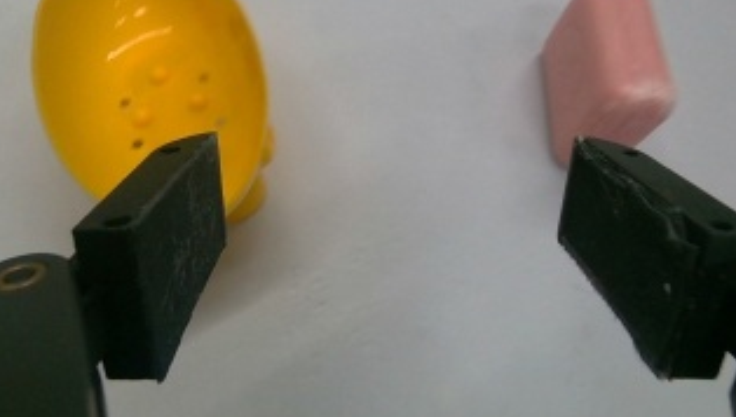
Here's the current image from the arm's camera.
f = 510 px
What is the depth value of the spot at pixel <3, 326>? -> 2.4 in, roughly.
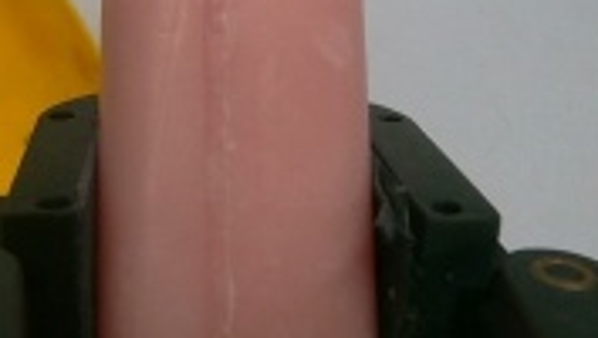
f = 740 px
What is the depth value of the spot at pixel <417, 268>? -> 3.1 in, roughly.
